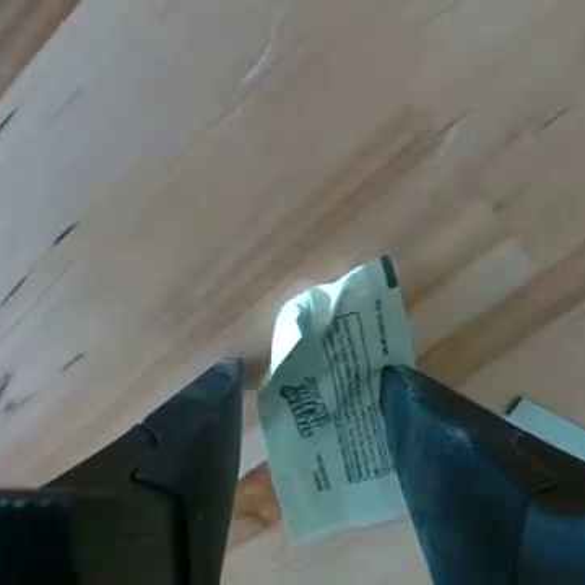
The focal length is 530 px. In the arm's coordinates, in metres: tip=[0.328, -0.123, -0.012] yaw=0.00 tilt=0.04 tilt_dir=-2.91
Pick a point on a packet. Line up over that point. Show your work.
Packet: at (377, 348)
Spot straight below the gripper: (323, 390)
Offset right in the picture: about 0.010 m
Offset up in the picture: about 0.013 m
Picture right, in the arm's axes = (cos(yaw), sin(yaw)) = (cos(0.00), sin(0.00)) = (1.000, 0.000)
Picture up, in the arm's axes = (-sin(yaw), cos(yaw)) = (0.000, 1.000)
Move = offset right * picture right + offset up * picture up = 0.010 * (1.000, 0.000) + 0.013 * (0.000, 1.000) = (0.010, 0.013) m
Target = tip + move = (0.328, -0.123) + (0.010, 0.013) = (0.338, -0.110) m
Length of the move = sqrt(0.010^2 + 0.013^2) = 0.016 m
Already lined up (within 0.02 m)? 0.016 < 0.02, so yes
